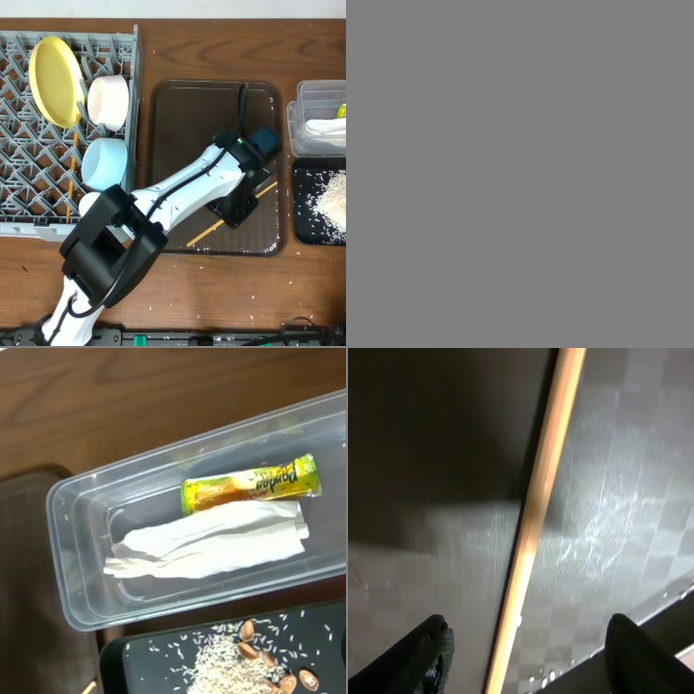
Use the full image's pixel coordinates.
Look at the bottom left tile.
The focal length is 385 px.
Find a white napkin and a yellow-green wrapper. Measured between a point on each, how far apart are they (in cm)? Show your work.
White napkin: pixel (206, 544), depth ≈ 36.8 cm
Yellow-green wrapper: pixel (250, 483), depth ≈ 36.9 cm
Offset across the image ≈ 7.2 cm
Depth offset = 36.9 - 36.8 = 0.1 cm
Total distance = sqrt(offset across the image^2 + depth offset^2) = sqrt(7.2^2 + 0.1^2) = 7.2 cm
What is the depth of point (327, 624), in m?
0.354
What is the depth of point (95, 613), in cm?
37.8
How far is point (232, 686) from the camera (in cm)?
36.7
